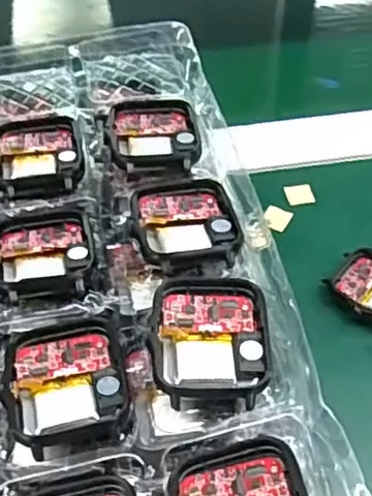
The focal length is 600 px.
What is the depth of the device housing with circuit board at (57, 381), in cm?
19.4
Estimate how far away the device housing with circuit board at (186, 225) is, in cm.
22.7
